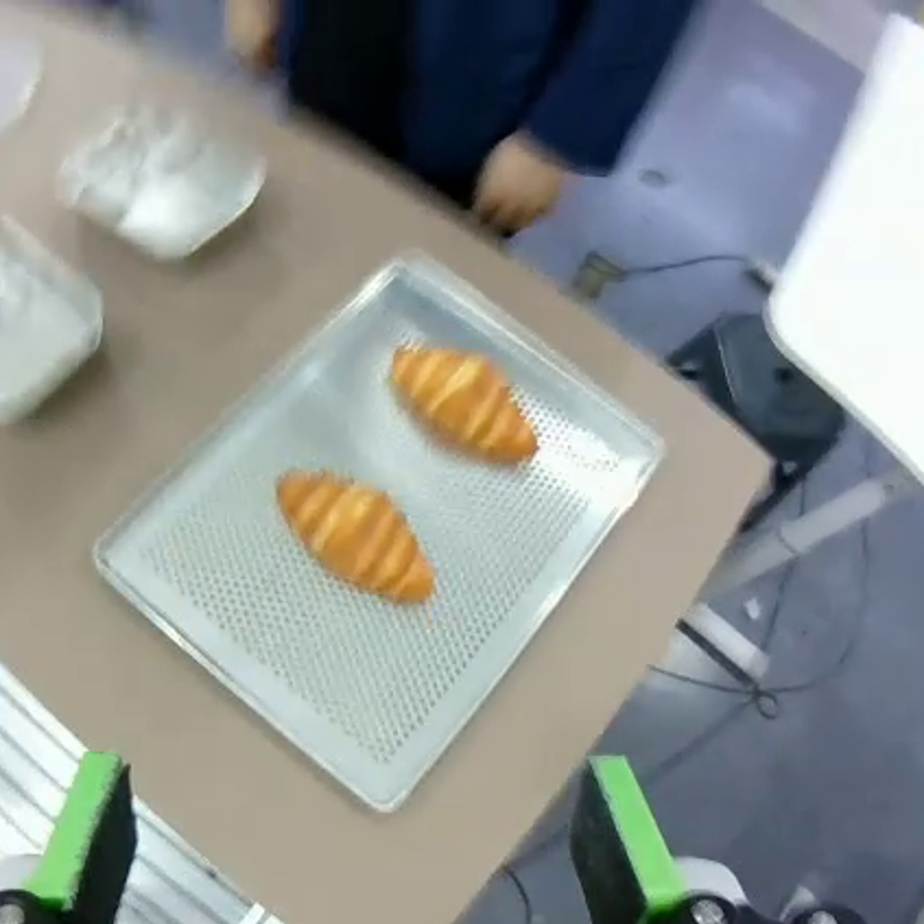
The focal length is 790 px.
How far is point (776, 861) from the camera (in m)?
1.452
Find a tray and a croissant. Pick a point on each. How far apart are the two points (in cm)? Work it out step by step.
Tray: pixel (370, 682), depth: about 60.3 cm
Croissant: pixel (457, 392), depth: about 63.3 cm
Offset in the image plane: about 24.1 cm
Depth offset = 63.3 - 60.3 = 3.0 cm
Total distance = sqrt(offset in the image plane^2 + depth offset^2) = sqrt(24.1^2 + 3.0^2) = 24.3 cm
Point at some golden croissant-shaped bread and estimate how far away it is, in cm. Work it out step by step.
Location: (350, 525)
Edges: (297, 472), (425, 600)
Apparent span = sqrt((425 - 297)^2 + (600 - 472)^2) = 181 px
Real span: about 14.1 cm
Distance = focal length * real span / apparent span = 790 * 14.1 / 181 = 61.5 cm
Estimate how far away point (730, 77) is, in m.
2.198
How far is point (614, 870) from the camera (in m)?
0.108
